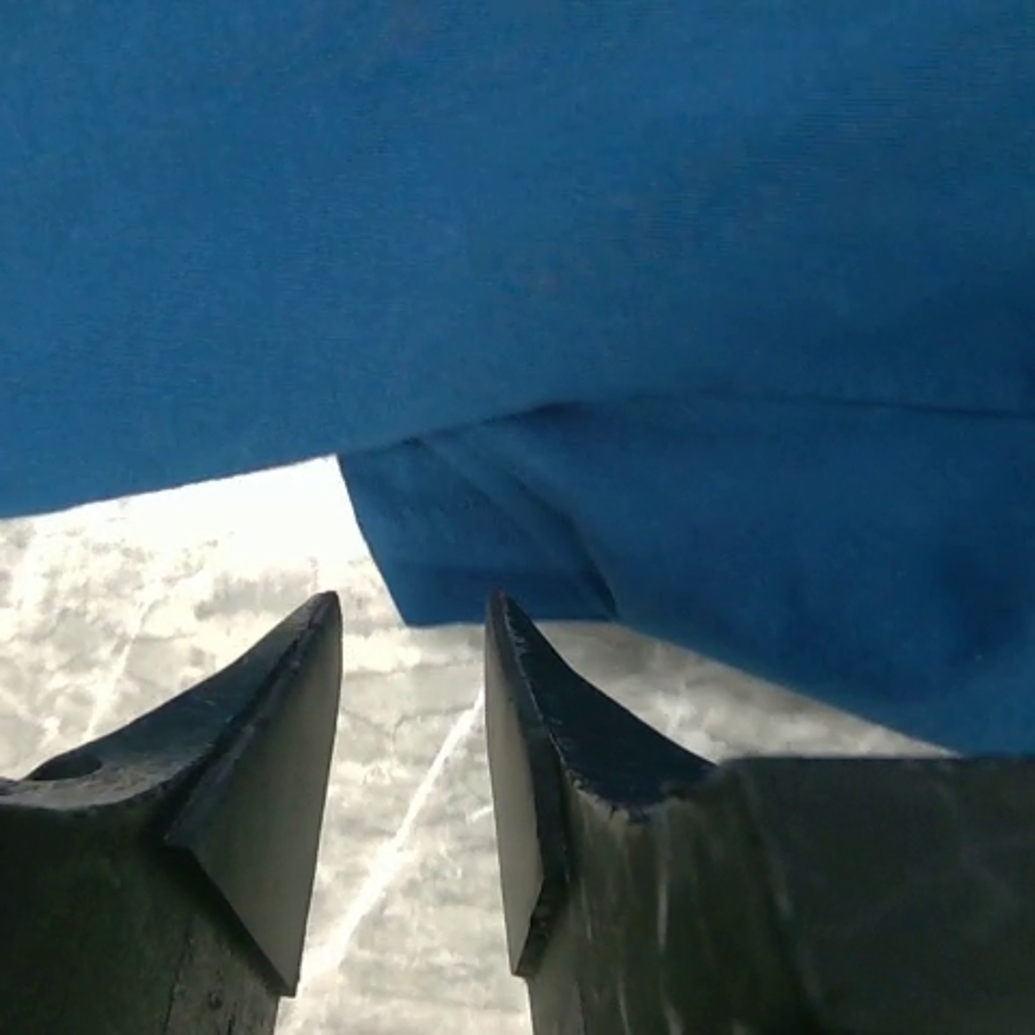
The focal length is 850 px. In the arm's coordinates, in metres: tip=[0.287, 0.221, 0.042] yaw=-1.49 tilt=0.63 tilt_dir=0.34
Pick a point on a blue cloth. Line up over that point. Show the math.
Blue cloth: at (688, 322)
Where the gripper would land: (438, 569)
Gap right in the image: about 0.046 m
Gap up in the image: about 0.049 m
Image right, in the arm's axes = (cos(yaw), sin(yaw)) = (cos(-1.49), sin(-1.49)) = (0.081, -0.997)
Image up, in the arm's axes = (-sin(yaw), cos(yaw)) = (0.997, 0.081)
Move = gap right * image right + gap up * image up = 0.046 * (0.081, -0.997) + 0.049 * (0.997, 0.081) = (0.053, -0.042) m
Goal = tip + move = (0.287, 0.221) + (0.053, -0.042) = (0.340, 0.179) m
Length of the move = sqrt(0.053^2 + (-0.042)^2) = 0.068 m
Already lined up (within 0.02 m)? 0.068 >= 0.02, so no
